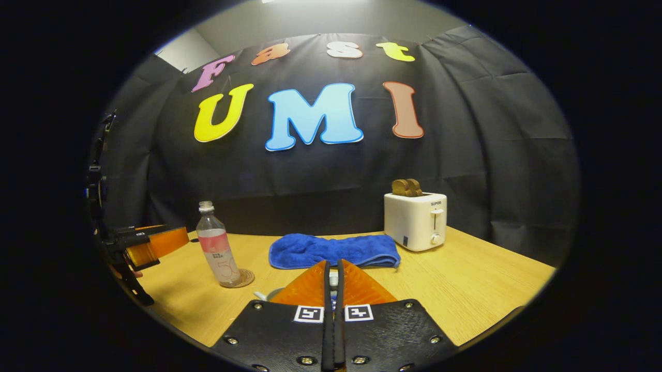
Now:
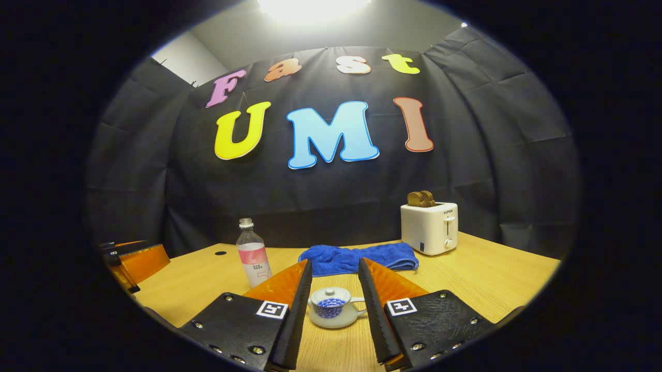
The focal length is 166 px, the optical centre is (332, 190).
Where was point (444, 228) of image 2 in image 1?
[431, 221]
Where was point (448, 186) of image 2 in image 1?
[437, 177]
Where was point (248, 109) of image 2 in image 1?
[230, 92]
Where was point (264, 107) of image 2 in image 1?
[246, 89]
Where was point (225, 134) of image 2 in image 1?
[205, 117]
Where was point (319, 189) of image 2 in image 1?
[297, 173]
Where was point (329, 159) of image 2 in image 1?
[308, 141]
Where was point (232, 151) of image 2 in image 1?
[211, 133]
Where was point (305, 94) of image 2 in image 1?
[291, 77]
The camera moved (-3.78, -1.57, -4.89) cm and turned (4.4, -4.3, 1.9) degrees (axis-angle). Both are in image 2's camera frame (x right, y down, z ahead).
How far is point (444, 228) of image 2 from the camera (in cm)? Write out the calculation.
In image 1: (431, 221)
Lens distortion: too large to triangulate
Depth by eye: about 38.4 cm
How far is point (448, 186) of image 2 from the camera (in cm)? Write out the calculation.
In image 1: (437, 177)
Lens distortion: too large to triangulate
Depth by eye: about 65.6 cm
